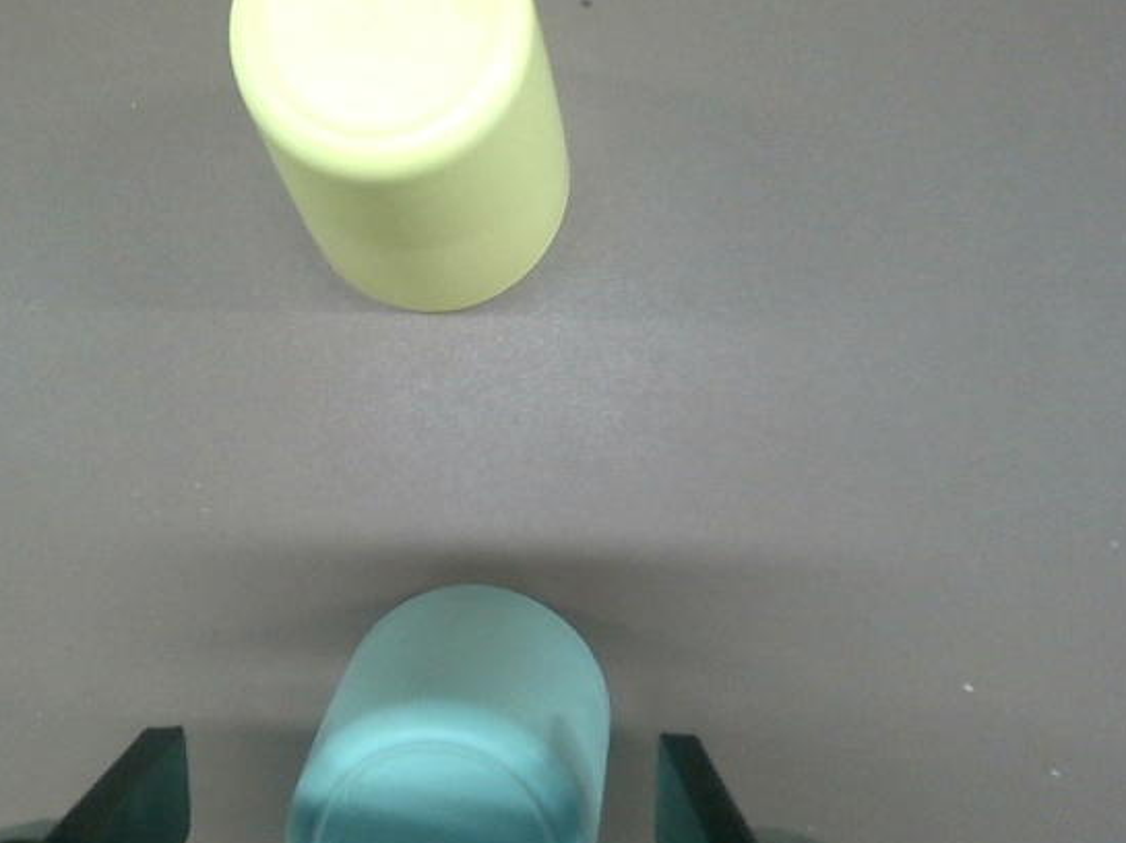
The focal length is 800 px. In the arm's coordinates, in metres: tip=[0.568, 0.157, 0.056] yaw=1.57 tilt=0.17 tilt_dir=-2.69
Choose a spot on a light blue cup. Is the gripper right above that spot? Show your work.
Light blue cup: pixel (447, 800)
Spot straight below the gripper: (430, 754)
Gap right in the picture ≈ 0.007 m
Gap up in the picture ≈ 0.001 m
Picture right, in the arm's axes = (cos(yaw), sin(yaw)) = (cos(1.57), sin(1.57)) = (0.001, 1.000)
Picture up, in the arm's axes = (-sin(yaw), cos(yaw)) = (-1.000, 0.001)
Move = gap right · picture right + gap up · picture up = 0.007 · (0.001, 1.000) + 0.001 · (-1.000, 0.001) = (-0.001, 0.007) m
New position = tip + move = (0.568, 0.157) + (-0.001, 0.007) = (0.567, 0.164) m
Distance to move = √((-0.001)² + 0.007²) = 0.007 m
Lined up (within 0.02 m)? 0.007 < 0.02, so yes
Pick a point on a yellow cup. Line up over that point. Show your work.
Yellow cup: pixel (397, 87)
Spot straight below the gripper: (430, 754)
Gap right in the picture ≈ 0.000 m
Gap up in the picture ≈ 0.126 m
Picture right, in the arm's axes = (cos(yaw), sin(yaw)) = (cos(1.57), sin(1.57)) = (0.001, 1.000)
Picture up, in the arm's axes = (-sin(yaw), cos(yaw)) = (-1.000, 0.001)
Move = gap right · picture right + gap up · picture up = 0.000 · (0.001, 1.000) + 0.126 · (-1.000, 0.001) = (-0.126, 0.000) m
New position = tip + move = (0.568, 0.157) + (-0.126, 0.000) = (0.442, 0.157) m
Distance to move = √((-0.126)² + 0.000²) = 0.126 m
Already lined up (within 0.02 m)? 0.126 ≥ 0.02, so no
